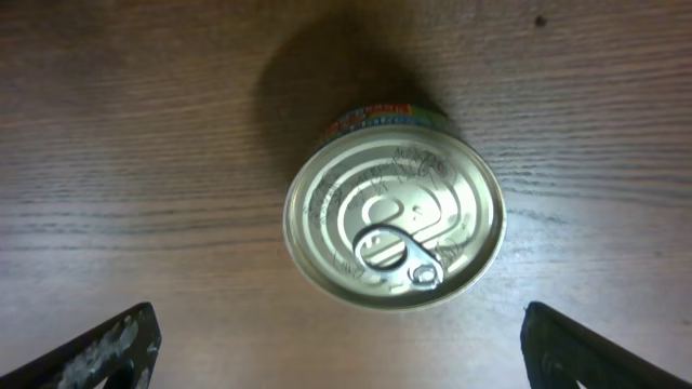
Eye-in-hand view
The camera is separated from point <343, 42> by 4.9 inches.
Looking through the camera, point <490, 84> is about 5.1 inches away.
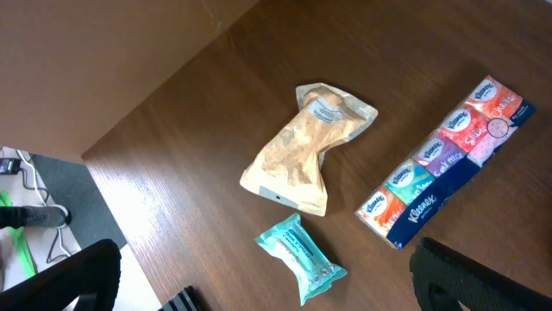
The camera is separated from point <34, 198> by 60.9 inches.
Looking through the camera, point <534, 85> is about 16.5 inches away.
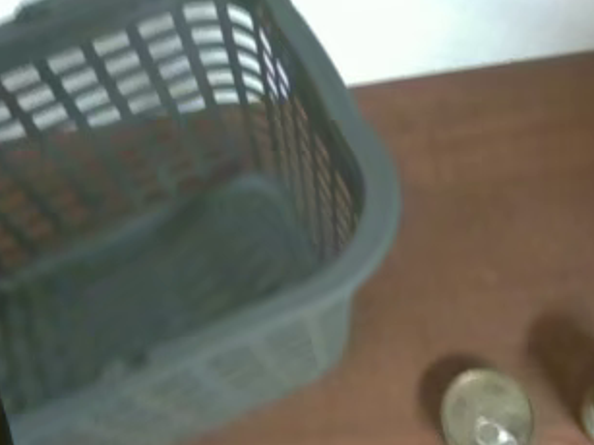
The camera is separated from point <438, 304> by 23.3 inches.
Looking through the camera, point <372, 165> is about 13.6 inches away.
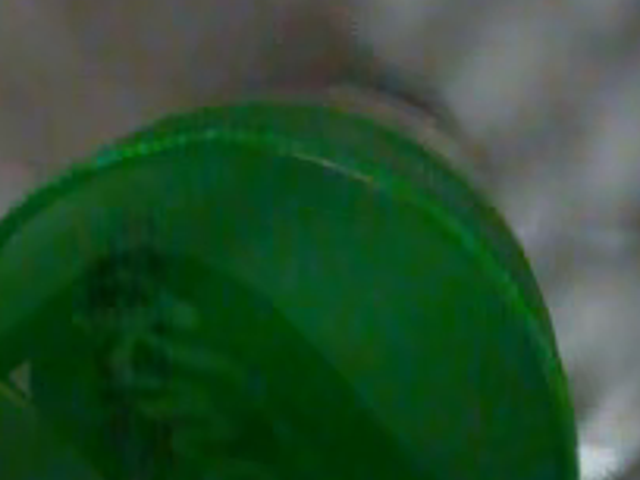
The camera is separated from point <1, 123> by 7.2 inches.
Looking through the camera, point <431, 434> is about 3.6 inches away.
